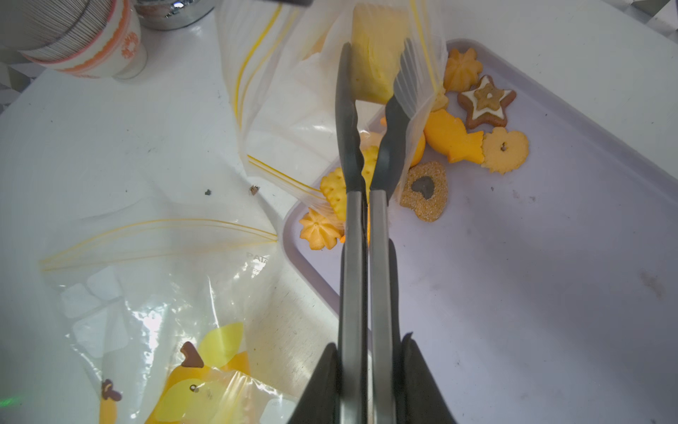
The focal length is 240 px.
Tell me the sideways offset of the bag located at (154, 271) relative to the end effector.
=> Left 19.7 cm.
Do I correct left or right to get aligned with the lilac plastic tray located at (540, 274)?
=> Right.
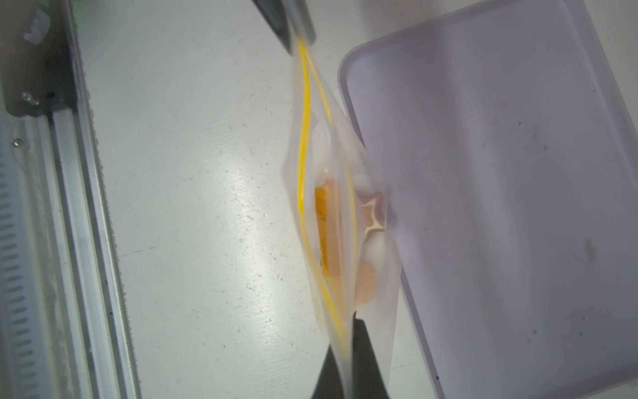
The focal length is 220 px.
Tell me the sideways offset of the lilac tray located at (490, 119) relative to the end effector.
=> Right 18.0 cm.
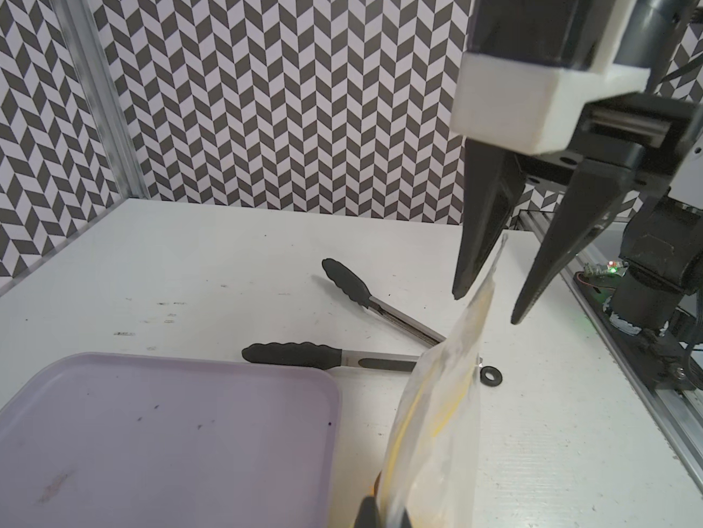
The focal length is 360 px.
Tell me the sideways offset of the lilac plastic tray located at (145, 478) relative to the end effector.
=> Left 16.4 cm.
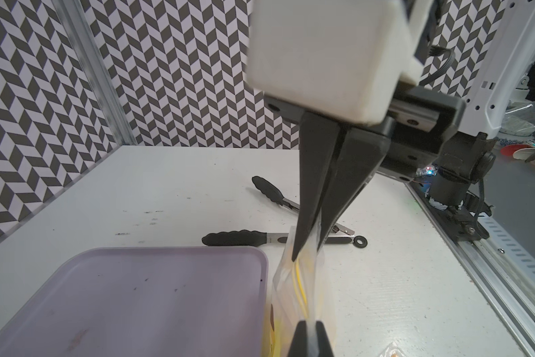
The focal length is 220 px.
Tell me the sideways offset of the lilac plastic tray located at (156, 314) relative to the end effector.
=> Left 16.9 cm.
